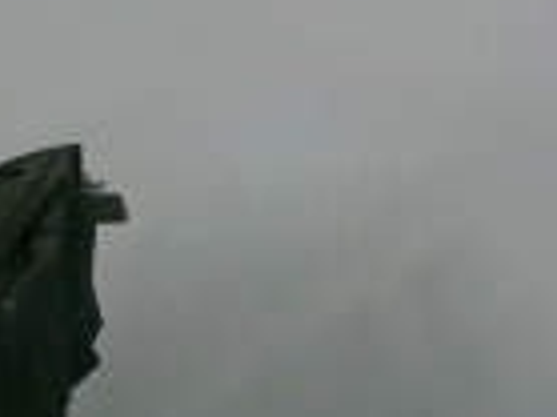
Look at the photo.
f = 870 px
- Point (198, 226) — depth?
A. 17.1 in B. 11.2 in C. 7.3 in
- C
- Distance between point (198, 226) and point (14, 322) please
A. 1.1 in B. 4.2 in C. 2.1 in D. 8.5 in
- B
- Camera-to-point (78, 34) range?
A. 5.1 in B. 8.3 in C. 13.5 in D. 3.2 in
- B
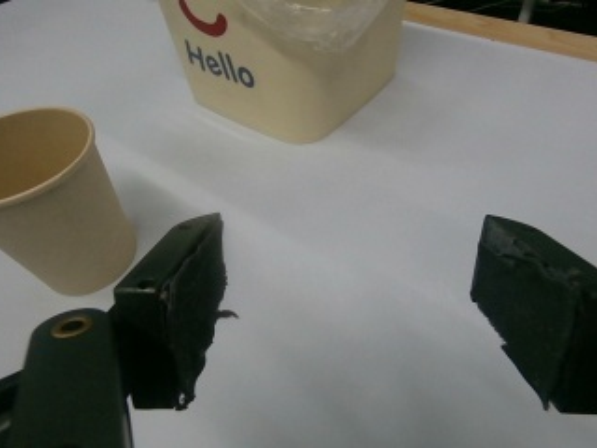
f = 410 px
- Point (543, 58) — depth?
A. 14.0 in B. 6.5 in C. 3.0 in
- A
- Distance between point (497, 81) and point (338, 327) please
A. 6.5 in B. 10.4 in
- B
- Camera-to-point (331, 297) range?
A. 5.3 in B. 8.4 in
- B
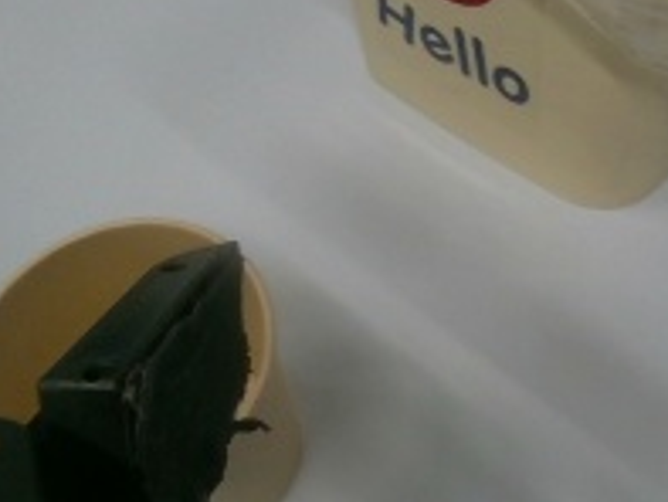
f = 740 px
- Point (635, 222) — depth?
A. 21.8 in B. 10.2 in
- B
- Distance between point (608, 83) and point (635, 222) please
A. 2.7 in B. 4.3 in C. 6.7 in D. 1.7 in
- A
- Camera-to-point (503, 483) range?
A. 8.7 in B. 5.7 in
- A
